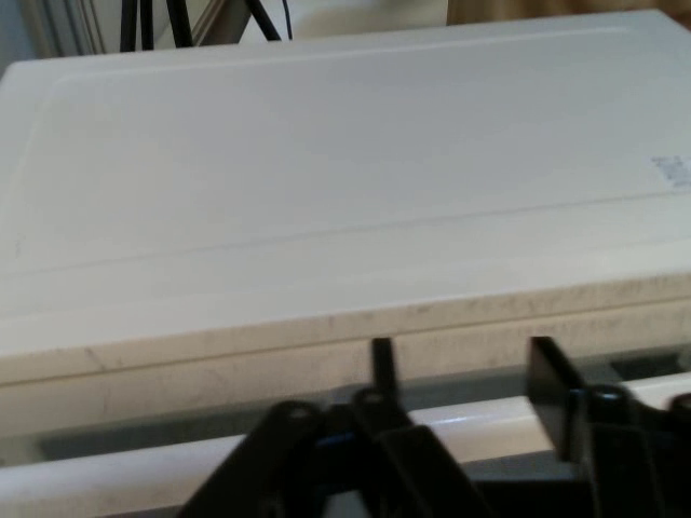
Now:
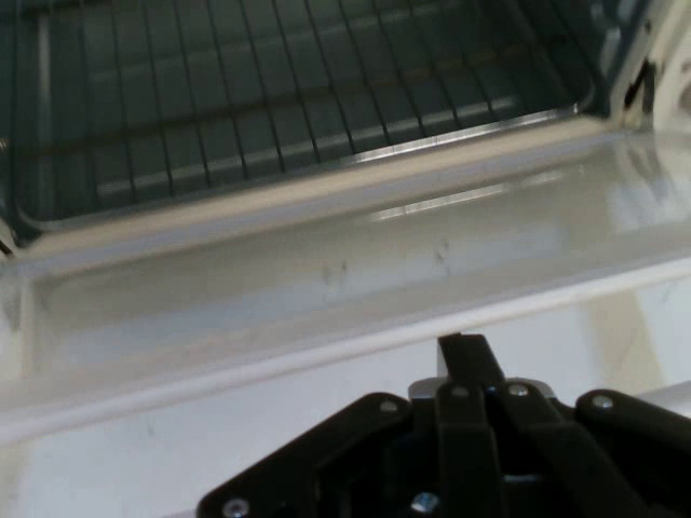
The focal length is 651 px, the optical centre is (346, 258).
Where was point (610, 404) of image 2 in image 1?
on the gripper
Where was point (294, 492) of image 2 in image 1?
on the gripper
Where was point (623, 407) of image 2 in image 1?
on the gripper
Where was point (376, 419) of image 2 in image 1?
on the gripper
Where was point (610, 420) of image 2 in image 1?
on the gripper
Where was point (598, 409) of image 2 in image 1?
on the gripper
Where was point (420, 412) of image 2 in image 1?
on the gripper
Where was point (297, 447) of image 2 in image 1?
on the gripper
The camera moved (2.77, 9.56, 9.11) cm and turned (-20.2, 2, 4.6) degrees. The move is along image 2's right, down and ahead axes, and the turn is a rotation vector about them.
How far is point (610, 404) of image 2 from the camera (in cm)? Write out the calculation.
Same point in image 1: it moves with the camera, so can't triangulate
Depth ≈ 13.4 cm
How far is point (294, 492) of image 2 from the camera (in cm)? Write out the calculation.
Same point in image 1: it moves with the camera, so can't triangulate
Depth ≈ 10.6 cm
